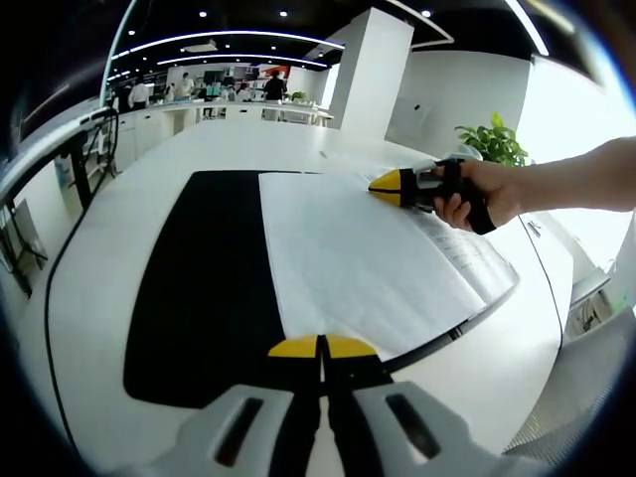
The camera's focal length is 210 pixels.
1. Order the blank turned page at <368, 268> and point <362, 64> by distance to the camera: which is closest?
blank turned page at <368, 268>
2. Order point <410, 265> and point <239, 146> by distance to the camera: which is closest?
point <410, 265>
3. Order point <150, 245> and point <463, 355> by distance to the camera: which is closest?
point <463, 355>
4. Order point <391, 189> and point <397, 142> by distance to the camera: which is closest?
point <391, 189>
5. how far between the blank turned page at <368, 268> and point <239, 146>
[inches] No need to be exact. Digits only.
17
